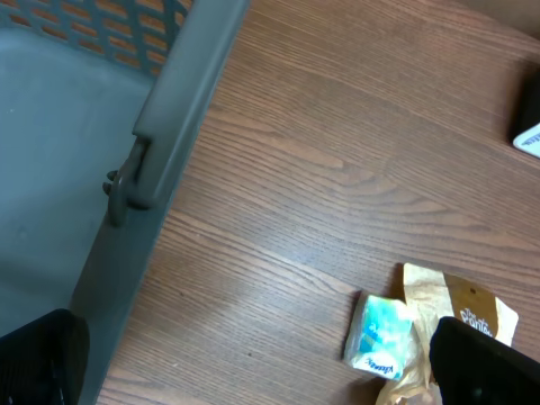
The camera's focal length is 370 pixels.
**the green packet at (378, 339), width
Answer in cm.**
5.6

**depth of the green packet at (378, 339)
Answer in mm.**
349

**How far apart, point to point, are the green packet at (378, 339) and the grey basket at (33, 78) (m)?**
0.437

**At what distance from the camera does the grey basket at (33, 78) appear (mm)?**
377

